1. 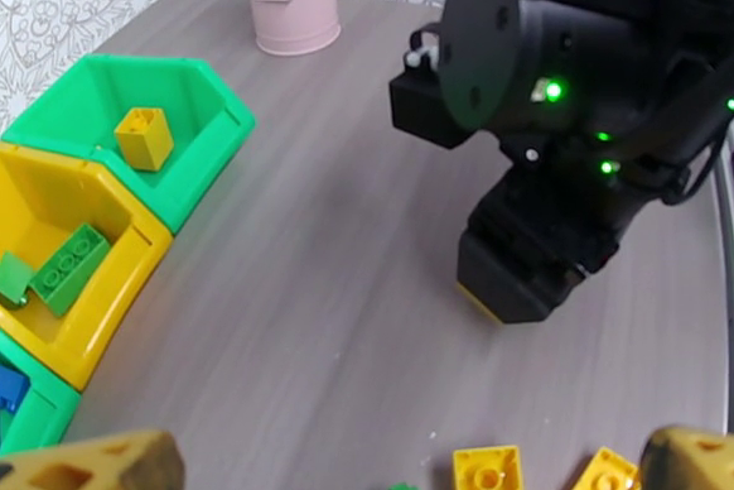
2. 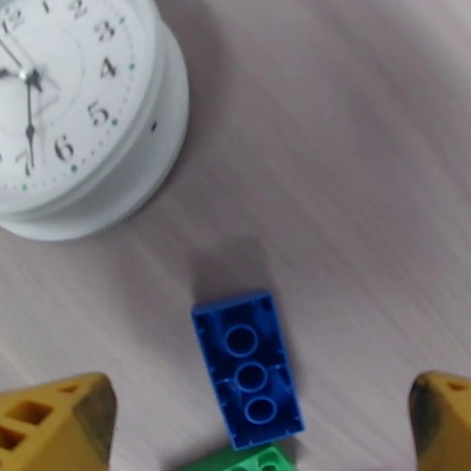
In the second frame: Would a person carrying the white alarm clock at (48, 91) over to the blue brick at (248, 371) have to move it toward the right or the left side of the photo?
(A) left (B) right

B

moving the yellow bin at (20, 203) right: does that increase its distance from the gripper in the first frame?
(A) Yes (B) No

B

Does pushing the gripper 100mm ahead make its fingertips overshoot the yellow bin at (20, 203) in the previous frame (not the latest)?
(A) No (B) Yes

A

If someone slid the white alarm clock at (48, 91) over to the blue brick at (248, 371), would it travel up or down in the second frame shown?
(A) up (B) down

B

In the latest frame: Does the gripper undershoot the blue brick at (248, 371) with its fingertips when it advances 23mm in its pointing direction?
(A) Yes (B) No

A

